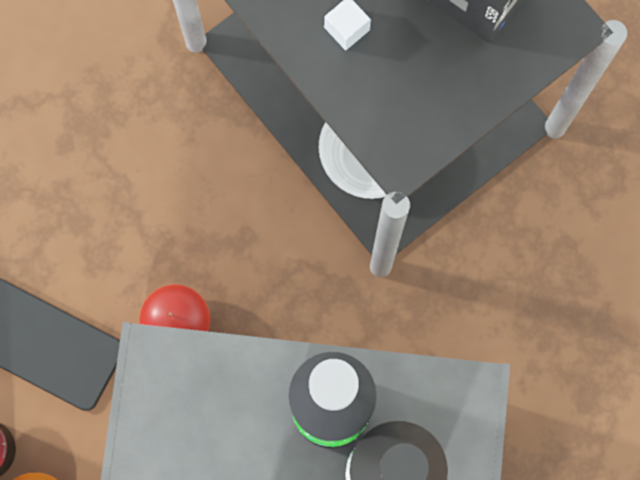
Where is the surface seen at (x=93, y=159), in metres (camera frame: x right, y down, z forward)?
(-0.231, -0.082, 1.382)

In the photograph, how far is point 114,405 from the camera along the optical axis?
1.058m

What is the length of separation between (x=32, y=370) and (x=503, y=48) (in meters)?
0.566

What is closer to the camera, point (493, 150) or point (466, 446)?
point (466, 446)

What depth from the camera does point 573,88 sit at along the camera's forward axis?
123.6 centimetres

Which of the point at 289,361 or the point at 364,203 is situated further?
the point at 364,203

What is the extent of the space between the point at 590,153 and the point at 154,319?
473 mm

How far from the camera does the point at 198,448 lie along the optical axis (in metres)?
1.052

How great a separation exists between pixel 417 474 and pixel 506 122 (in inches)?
24.29

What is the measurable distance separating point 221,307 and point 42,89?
0.966ft

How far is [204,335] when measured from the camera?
1.069 metres

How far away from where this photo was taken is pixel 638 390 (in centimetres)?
133.7

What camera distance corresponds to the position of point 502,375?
3.483 feet

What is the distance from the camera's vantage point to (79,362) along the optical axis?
1.334m

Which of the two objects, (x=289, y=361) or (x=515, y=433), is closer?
(x=289, y=361)

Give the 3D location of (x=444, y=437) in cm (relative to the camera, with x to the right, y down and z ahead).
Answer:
(9.7, 15.4, 105.3)

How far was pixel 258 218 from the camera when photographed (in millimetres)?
1370

